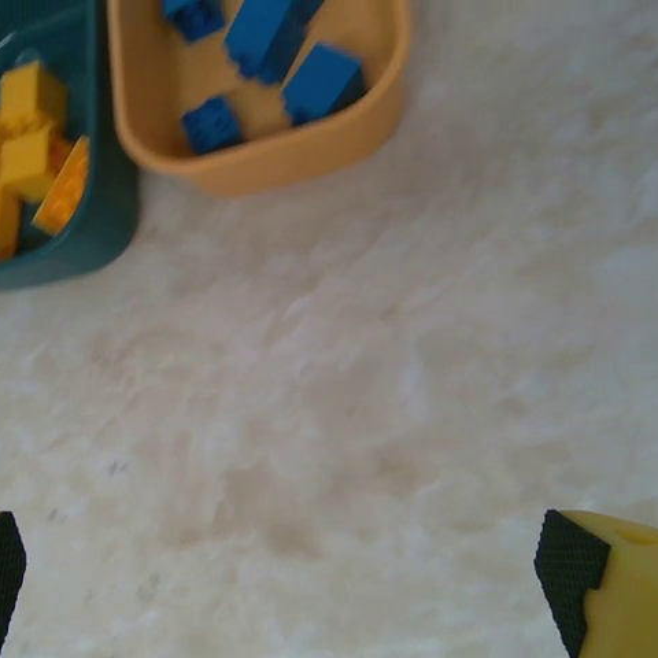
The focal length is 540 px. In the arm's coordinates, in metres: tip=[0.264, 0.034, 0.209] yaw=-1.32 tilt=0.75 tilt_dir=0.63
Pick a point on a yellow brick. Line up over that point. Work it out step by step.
Yellow brick: at (33, 99)
Spot straight below the gripper: (405, 488)
Error right in the picture ≈ -0.232 m
Error up in the picture ≈ 0.259 m
Picture right, in the arm's axes = (cos(yaw), sin(yaw)) = (cos(-1.32), sin(-1.32)) = (0.248, -0.969)
Picture up, in the arm's axes = (-sin(yaw), cos(yaw)) = (0.969, 0.248)
Move = error right × picture right + error up × picture up = -0.232 × (0.248, -0.969) + 0.259 × (0.969, 0.248) = (0.193, 0.289) m
Target = tip + move = (0.264, 0.034) + (0.193, 0.289) = (0.457, 0.323) m
Distance to move = √(0.193² + 0.289²) = 0.348 m
Lined up already (within 0.02 m)? 0.348 ≥ 0.02, so no
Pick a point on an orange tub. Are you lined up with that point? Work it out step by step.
Orange tub: at (166, 76)
Spot straight below the gripper: (405, 488)
Error right in the picture ≈ -0.140 m
Error up in the picture ≈ 0.268 m
Picture right, in the arm's axes = (cos(yaw), sin(yaw)) = (cos(-1.32), sin(-1.32)) = (0.248, -0.969)
Picture up, in the arm's axes = (-sin(yaw), cos(yaw)) = (0.969, 0.248)
Move = error right × picture right + error up × picture up = -0.140 × (0.248, -0.969) + 0.268 × (0.969, 0.248) = (0.225, 0.202) m
Target = tip + move = (0.264, 0.034) + (0.225, 0.202) = (0.489, 0.236) m
Distance to move = √(0.225² + 0.202²) = 0.302 m
Lined up (within 0.02 m)? 0.302 ≥ 0.02, so no
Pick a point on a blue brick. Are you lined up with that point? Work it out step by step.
Blue brick: at (213, 129)
Spot straight below the gripper: (405, 488)
Error right in the picture ≈ -0.099 m
Error up in the picture ≈ 0.212 m
Picture right, in the arm's axes = (cos(yaw), sin(yaw)) = (cos(-1.32), sin(-1.32)) = (0.248, -0.969)
Picture up, in the arm's axes = (-sin(yaw), cos(yaw)) = (0.969, 0.248)
Move = error right × picture right + error up × picture up = -0.099 × (0.248, -0.969) + 0.212 × (0.969, 0.248) = (0.181, 0.149) m
Target = tip + move = (0.264, 0.034) + (0.181, 0.149) = (0.445, 0.183) m
Distance to move = √(0.181² + 0.149²) = 0.234 m
Lined up (within 0.02 m)? 0.234 ≥ 0.02, so no
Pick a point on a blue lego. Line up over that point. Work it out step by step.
Blue lego: at (325, 85)
Spot straight below the gripper: (405, 488)
Error right in the picture ≈ -0.026 m
Error up in the picture ≈ 0.218 m
Picture right, in the arm's axes = (cos(yaw), sin(yaw)) = (cos(-1.32), sin(-1.32)) = (0.248, -0.969)
Picture up, in the arm's axes = (-sin(yaw), cos(yaw)) = (0.969, 0.248)
Move = error right × picture right + error up × picture up = -0.026 × (0.248, -0.969) + 0.218 × (0.969, 0.248) = (0.205, 0.079) m
Target = tip + move = (0.264, 0.034) + (0.205, 0.079) = (0.469, 0.113) m
Distance to move = √(0.205² + 0.079²) = 0.220 m
Lined up already (within 0.02 m)? 0.220 ≥ 0.02, so no
